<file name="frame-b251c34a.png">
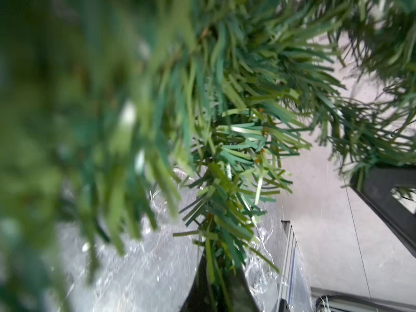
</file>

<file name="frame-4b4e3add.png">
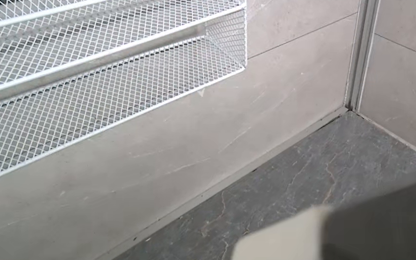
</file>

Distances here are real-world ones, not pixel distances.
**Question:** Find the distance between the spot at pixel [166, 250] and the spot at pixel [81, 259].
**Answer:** Approx. 14.5 cm

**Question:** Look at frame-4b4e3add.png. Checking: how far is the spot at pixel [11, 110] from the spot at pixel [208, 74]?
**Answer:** Approx. 22.7 cm

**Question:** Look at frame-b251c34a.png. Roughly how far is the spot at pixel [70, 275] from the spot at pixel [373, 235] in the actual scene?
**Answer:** Approx. 66.0 cm

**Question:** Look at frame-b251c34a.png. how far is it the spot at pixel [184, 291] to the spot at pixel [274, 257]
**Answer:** Approx. 29.5 cm

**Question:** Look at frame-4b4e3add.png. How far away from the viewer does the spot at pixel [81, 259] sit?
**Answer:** Approx. 63.6 cm

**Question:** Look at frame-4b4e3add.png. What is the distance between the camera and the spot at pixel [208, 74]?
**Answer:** Approx. 47.8 cm

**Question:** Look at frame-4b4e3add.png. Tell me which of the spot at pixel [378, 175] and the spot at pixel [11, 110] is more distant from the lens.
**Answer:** The spot at pixel [378, 175]

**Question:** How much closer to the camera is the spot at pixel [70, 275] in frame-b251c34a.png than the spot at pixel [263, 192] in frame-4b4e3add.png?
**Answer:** 55.6 cm

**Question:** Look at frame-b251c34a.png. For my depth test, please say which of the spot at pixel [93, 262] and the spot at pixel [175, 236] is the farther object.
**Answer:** The spot at pixel [175, 236]

